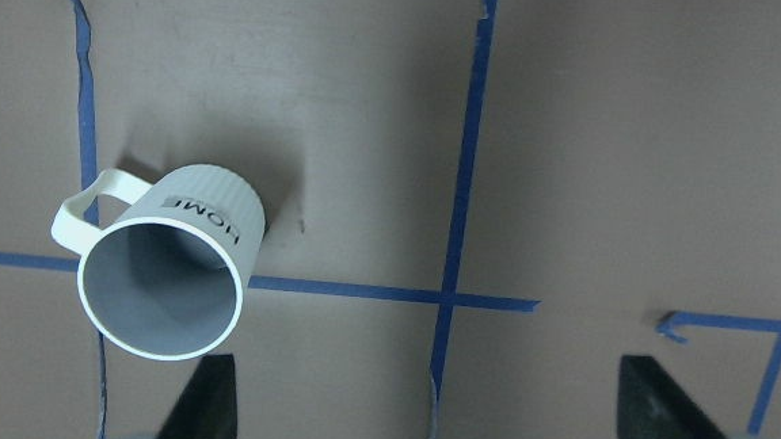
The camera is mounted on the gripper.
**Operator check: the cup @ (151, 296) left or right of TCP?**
left

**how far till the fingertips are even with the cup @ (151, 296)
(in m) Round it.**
0.18

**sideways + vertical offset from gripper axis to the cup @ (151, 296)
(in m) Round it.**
left: 0.13, then down: 0.04

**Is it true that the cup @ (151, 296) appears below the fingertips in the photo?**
no

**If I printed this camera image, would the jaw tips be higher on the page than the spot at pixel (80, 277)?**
no

